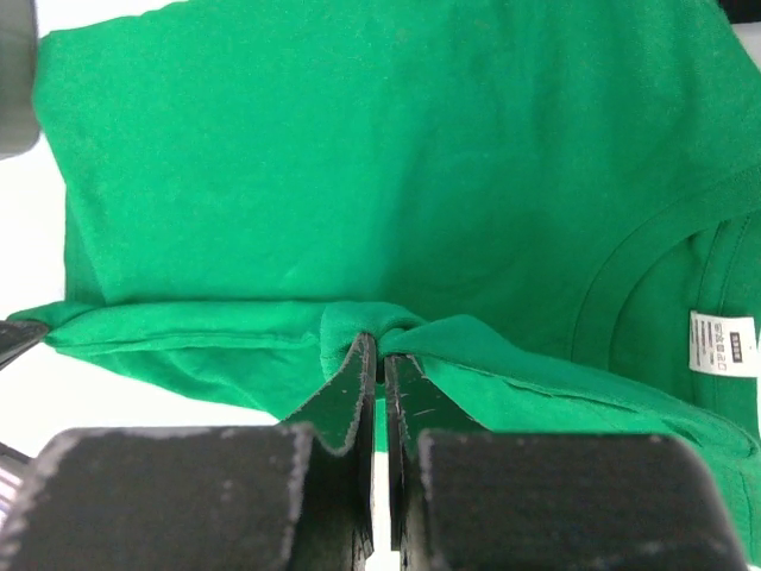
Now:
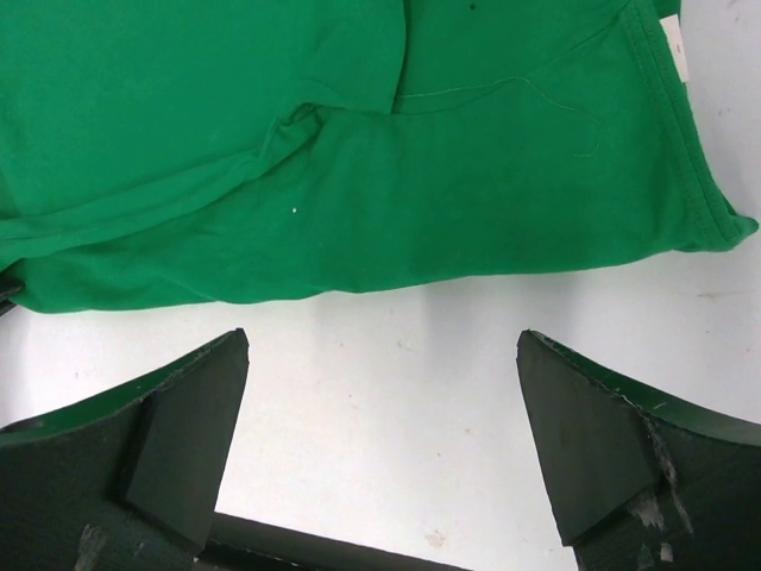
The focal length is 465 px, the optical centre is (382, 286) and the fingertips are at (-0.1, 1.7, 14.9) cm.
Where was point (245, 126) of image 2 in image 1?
[321, 274]
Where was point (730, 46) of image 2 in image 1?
out of view
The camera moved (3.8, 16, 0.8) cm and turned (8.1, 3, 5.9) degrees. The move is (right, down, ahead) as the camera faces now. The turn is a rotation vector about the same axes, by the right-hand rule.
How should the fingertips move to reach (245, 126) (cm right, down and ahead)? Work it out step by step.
Match in image 1: (321, 274)
Lens distortion: small
Corrected for the turn = (321, 274) rotated by (-8.1, -3, -5.9) degrees = (298, 348)
Parallax in y = 348 − 126 = 222 px
Pixels from centre = 348 − 286 = 62 px
Depth = (focal length × move down − pixels from centre × move ahead) / parallax = (465 × 16 − 62 × 0.8) / 222 = (7440 − 49.6) / 222 = 7390.4 / 222 = 33.3 cm
Right of the camera = (x − centre x) × depth / focal length = (245 − 382) × 33.3 / 465 = -9.8 cm
Down from the camera = (y − centre y) × depth / focal length = (126 − 286) × 33.3 / 465 = -11.5 cm
From the fingertips = (right, down, depth) − fingertips = (-9.8, -11.5, 33.3) − (-0.1, 1.7, 14.9) = (-9.7, -13.2, 18.4) cm
Between the fingers? no
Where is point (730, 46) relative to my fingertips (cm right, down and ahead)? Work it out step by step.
Match in image 1: out of view, so can't triangulate
Estimated depth ≈ 21.9 cm
Right of the camera ≈ 16.7 cm
Down from the camera ≈ -11.4 cm
From the fingertips = (right, down, depth) − fingertips = (16.7, -11.4, 21.9) − (-0.1, 1.7, 14.9) = (16.8, -13.1, 7.0) cm
Between the fingers? no
